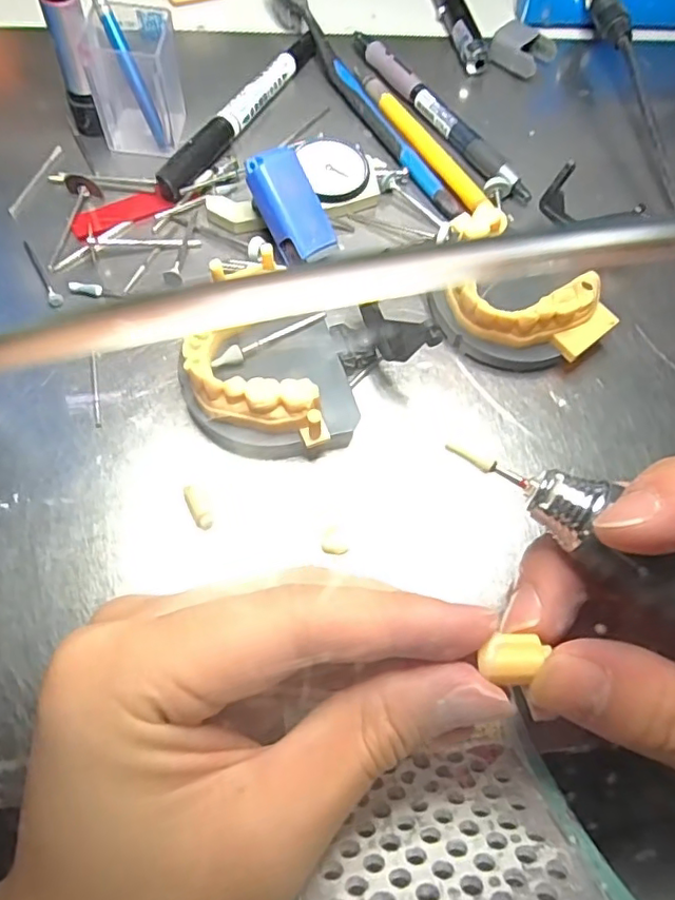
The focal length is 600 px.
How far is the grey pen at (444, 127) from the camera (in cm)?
30.3
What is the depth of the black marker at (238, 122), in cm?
29.6
